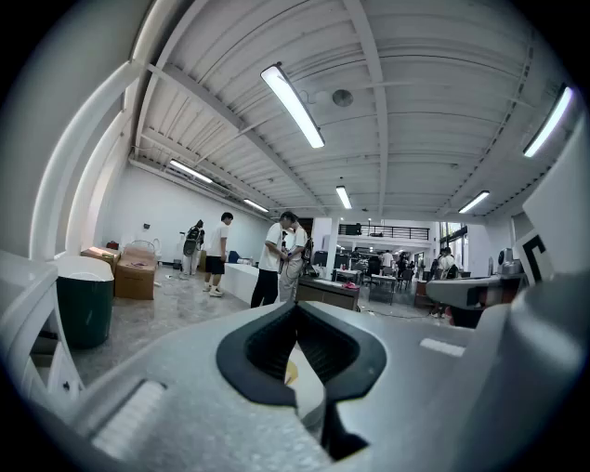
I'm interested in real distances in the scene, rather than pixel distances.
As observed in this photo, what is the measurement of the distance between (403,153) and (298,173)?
2072 mm

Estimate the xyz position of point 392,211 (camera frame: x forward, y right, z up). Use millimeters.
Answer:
(3885, 3078, 772)

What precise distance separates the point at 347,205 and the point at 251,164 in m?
2.58

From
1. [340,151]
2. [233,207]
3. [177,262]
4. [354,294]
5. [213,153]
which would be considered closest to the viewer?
[354,294]

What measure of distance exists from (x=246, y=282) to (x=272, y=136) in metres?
2.58

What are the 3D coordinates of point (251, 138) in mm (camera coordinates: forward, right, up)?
(1852, -670, 1499)

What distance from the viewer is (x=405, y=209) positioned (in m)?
3.60

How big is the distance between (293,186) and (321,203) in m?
1.24

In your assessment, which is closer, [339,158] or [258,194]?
[339,158]

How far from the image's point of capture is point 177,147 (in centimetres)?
207.2

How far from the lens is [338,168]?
8.301 ft

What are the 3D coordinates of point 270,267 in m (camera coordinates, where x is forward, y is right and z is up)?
(1.677, -0.295, -0.382)

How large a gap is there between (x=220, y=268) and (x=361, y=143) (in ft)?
10.24

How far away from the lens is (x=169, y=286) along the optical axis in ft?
6.51

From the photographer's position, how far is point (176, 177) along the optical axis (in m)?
2.93

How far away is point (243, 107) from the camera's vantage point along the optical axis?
1.43m

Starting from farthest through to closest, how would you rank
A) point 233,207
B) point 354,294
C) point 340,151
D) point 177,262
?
point 233,207 → point 177,262 → point 340,151 → point 354,294

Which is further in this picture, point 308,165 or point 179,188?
point 179,188

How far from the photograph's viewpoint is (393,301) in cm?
343.2

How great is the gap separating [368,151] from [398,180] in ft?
3.60

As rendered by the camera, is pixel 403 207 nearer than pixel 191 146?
No

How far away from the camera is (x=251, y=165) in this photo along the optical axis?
2.87 m

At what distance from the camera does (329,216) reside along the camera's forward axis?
15.613 ft
